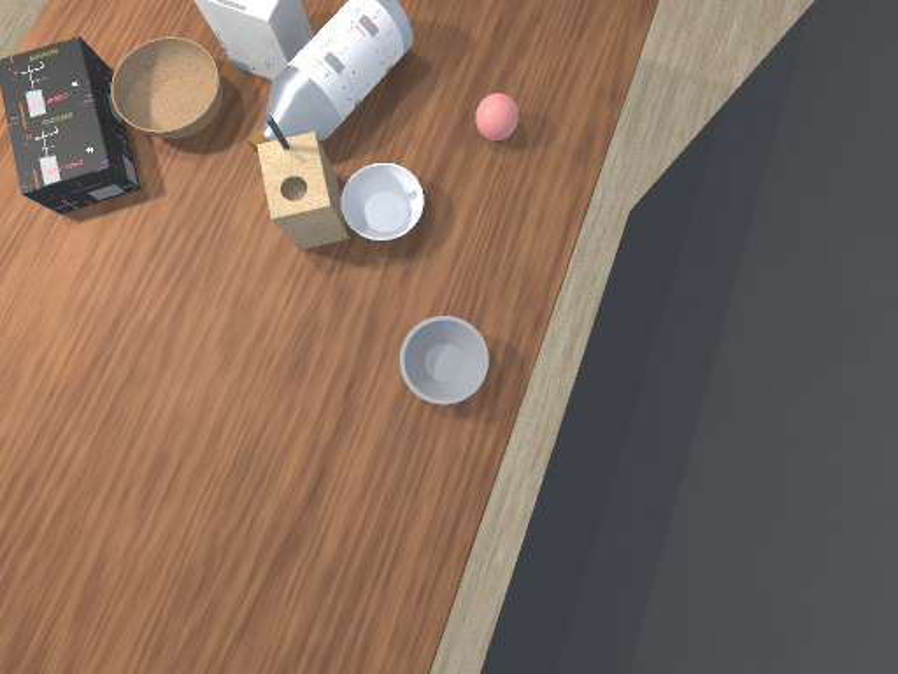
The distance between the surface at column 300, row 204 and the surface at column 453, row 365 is 0.196 metres.
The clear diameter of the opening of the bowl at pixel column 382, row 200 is 0.076 metres.
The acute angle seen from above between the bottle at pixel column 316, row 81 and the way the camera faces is 39 degrees.
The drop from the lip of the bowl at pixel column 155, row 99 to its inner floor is 0.030 metres.
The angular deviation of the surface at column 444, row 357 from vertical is 90 degrees.
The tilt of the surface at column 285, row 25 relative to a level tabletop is 90 degrees.
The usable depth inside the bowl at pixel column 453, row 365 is 0.022 metres.
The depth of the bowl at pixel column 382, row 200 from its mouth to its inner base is 0.023 metres.
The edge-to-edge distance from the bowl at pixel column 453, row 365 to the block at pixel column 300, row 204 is 0.119 metres.
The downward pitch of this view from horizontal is 80 degrees.
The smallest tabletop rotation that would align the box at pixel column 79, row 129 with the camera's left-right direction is 71 degrees.
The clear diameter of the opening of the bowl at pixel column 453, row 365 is 0.072 metres.
